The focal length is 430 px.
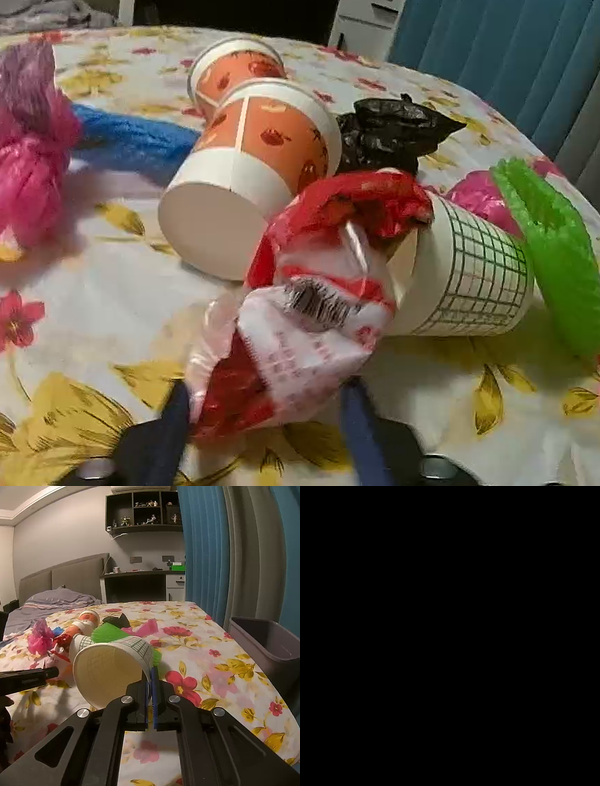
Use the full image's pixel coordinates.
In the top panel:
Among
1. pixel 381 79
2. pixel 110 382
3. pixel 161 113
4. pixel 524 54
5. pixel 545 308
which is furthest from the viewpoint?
pixel 524 54

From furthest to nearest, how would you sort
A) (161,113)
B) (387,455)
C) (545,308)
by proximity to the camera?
(161,113)
(545,308)
(387,455)

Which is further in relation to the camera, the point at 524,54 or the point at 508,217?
the point at 524,54

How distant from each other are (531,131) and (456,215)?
689mm

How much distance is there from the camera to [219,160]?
16.0 centimetres

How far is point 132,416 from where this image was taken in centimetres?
12.4

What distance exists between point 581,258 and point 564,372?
0.291ft

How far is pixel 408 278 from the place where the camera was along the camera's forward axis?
136mm

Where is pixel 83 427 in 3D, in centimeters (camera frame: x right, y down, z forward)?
(-7.0, 6.0, 11.4)

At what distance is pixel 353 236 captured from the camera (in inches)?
4.57

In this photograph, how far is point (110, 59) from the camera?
0.392 meters

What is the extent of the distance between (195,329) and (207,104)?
0.149 metres

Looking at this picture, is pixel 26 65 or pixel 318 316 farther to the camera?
pixel 26 65

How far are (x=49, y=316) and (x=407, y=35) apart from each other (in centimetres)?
136.5

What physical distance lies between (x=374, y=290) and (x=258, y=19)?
60.80 inches

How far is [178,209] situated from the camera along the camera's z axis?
160 mm

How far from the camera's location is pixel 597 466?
146mm

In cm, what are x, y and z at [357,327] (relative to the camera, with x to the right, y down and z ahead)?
(1.5, 2.2, 10.7)

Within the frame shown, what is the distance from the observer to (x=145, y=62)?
1.316 feet

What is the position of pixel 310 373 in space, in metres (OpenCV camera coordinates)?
(0.003, 0.033, 0.103)

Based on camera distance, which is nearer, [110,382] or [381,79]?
[110,382]

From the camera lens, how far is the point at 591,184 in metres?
0.553

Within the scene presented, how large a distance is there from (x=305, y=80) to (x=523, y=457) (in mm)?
412
